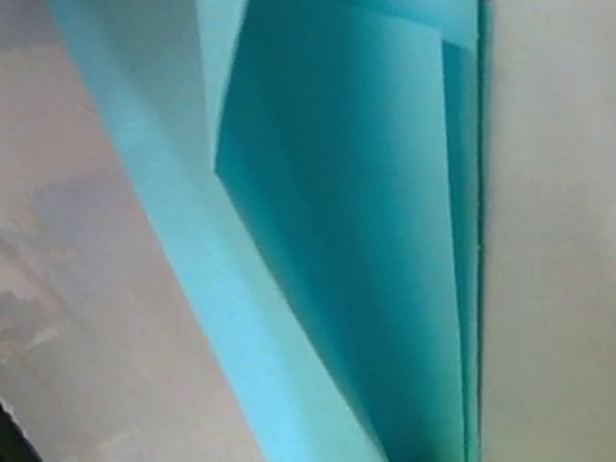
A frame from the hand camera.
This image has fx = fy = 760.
Input: Identify the one closer to the camera: point column 439, row 49 or point column 139, row 368.
Output: point column 439, row 49
Input: How far back from the lens is point column 372, row 418? [millimetres]
Output: 91 mm
Input: Point column 538, row 126 is how far from the camera? [millimetres]
Output: 61 mm
Input: Find how much deeper point column 87, row 189 is than point column 459, row 231 in this image. [millimetres]
Output: 92 mm
Input: Is the separation between point column 576, row 266 and the camera under 100 mm? Write 1 for yes and 0 for no.
Output: 1
